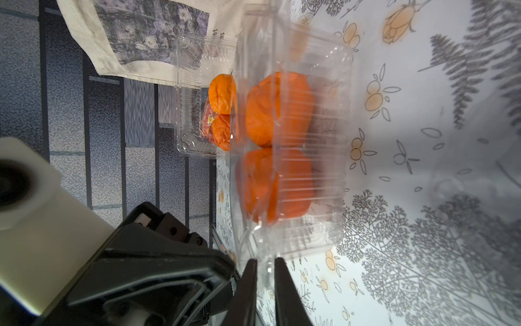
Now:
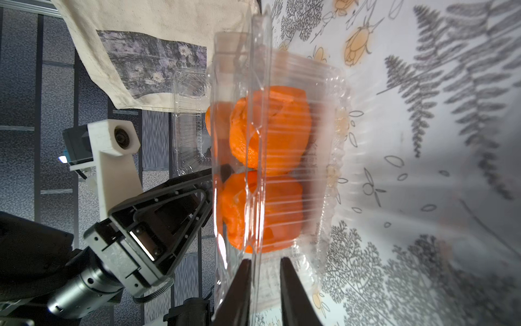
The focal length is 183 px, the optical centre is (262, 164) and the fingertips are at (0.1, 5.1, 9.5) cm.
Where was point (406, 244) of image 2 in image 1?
[436, 204]
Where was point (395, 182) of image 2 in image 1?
[430, 151]
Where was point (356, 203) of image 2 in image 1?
[385, 172]
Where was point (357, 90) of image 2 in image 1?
[395, 67]
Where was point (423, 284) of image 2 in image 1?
[451, 235]
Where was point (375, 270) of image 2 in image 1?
[400, 229]
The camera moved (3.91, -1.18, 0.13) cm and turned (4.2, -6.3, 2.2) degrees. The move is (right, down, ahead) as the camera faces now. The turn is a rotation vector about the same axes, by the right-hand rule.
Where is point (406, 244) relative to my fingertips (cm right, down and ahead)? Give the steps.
Same point in image 1: (436, 204)
Lens distortion: small
With the camera's turn undone = (436, 204) rotated by (-4.2, 6.3, -2.2) degrees = (485, 216)
Shift in x = 485 − 406 = 79 px
Pixels from centre = 485 − 262 = 223 px
Depth = (focal length × move right − pixels from centre × move ahead) ÷ shift = (183 × 3.91 − 223 × 0.13) ÷ 79 = (715.53 − 28.99) ÷ 79 = 686.54 ÷ 79 = 8.7 cm
Right of the camera ≈ 6.9 cm
Down from the camera ≈ 3.6 cm
From the fingertips = (right, down, depth) − fingertips = (6.9, 3.6, 8.7) − (0.1, 5.1, 9.5) = (6.8, -1.5, -0.8) cm
If I closed now, would that point be between the fingertips? no
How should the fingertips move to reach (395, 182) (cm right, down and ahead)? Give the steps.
Same point in image 1: (430, 151)
Lens distortion: small
With the camera's turn undone = (430, 151) rotated by (-4.2, 6.3, -2.2) degrees = (470, 156)
Shift in x = 470 − 395 = 75 px
Pixels from centre = 470 − 262 = 208 px
Depth = (focal length × move right − pixels from centre × move ahead) ÷ shift = (183 × 3.91 − 208 × 0.13) ÷ 75 = (715.53 − 27.04) ÷ 75 = 688.49 ÷ 75 = 9.2 cm
Right of the camera = (x − centre x) × depth ÷ focal length = (395 − 262) × 9.2 ÷ 183 = 6.7 cm
Down from the camera = (y − centre y) × depth ÷ focal length = (182 − 164) × 9.2 ÷ 183 = 0.9 cm
From the fingertips = (right, down, depth) − fingertips = (6.7, 0.9, 9.2) − (0.1, 5.1, 9.5) = (6.6, -4.2, -0.3) cm
If I closed now, would that point be between the fingertips? no
